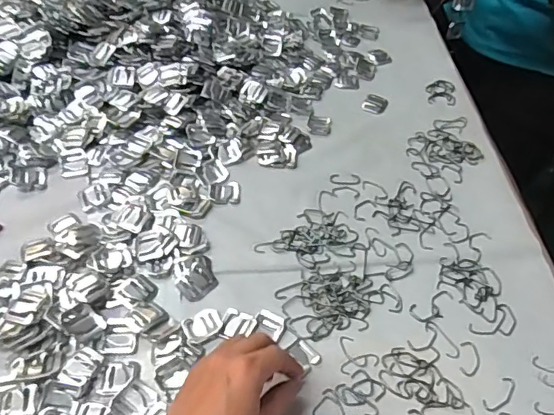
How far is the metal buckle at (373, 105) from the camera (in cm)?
70.2
